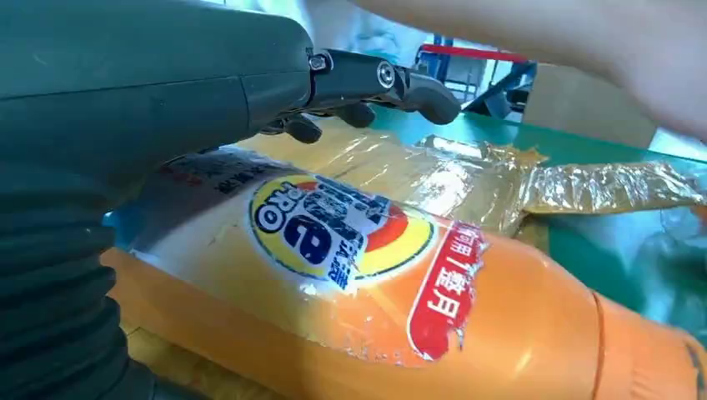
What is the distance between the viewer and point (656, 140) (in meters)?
0.624

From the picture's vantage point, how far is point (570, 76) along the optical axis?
2.171 ft

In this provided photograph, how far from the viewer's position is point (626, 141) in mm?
640
